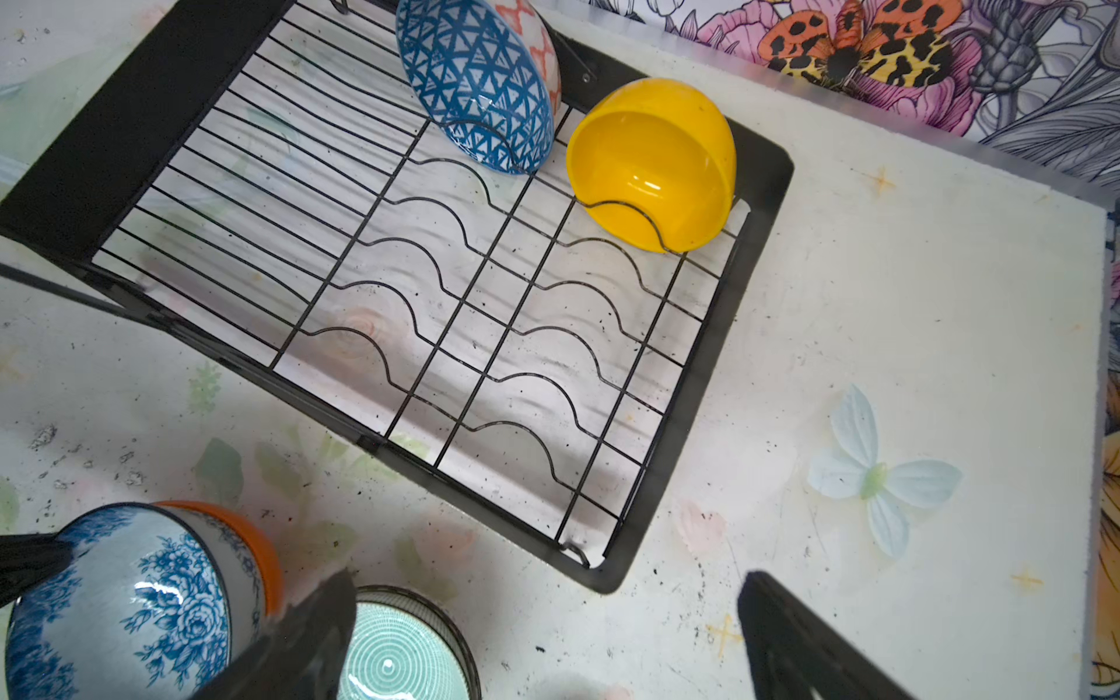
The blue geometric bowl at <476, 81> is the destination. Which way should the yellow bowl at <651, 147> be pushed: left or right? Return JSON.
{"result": "left"}

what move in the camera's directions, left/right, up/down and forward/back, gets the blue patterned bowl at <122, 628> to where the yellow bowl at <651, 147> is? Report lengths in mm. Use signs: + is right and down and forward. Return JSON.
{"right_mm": 310, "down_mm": -276, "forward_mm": 43}

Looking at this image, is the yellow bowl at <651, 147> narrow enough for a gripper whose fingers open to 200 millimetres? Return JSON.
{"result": true}

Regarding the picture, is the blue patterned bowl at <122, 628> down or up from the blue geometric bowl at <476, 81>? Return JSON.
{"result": "down"}

